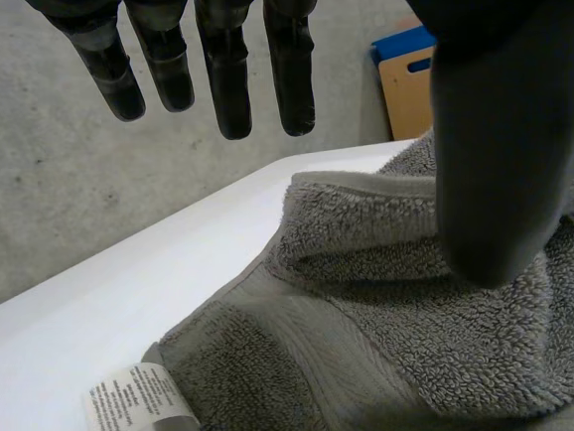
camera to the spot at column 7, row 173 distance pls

roughly 563 mm

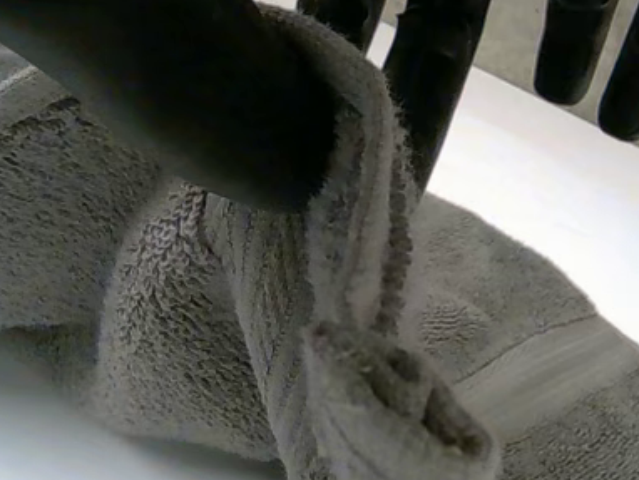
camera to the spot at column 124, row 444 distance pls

roughly 245 mm

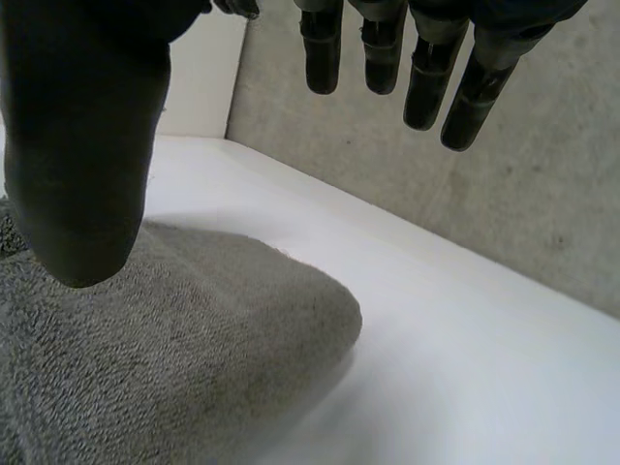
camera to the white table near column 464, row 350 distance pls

roughly 386 mm

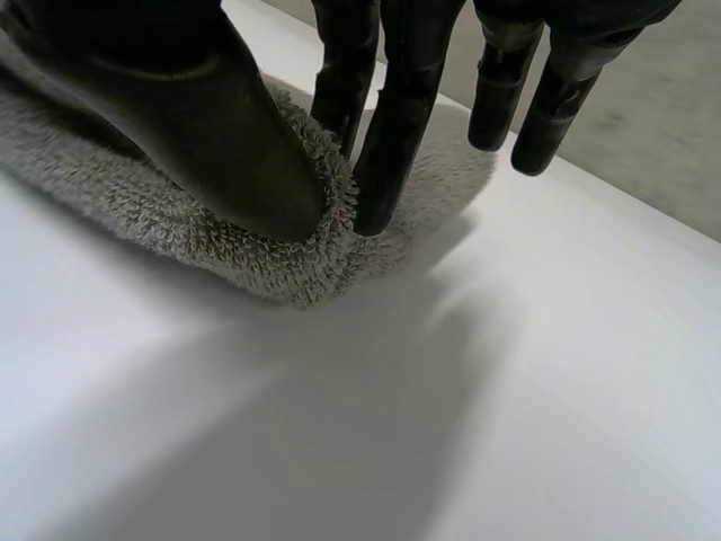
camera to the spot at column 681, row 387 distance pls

roughly 308 mm

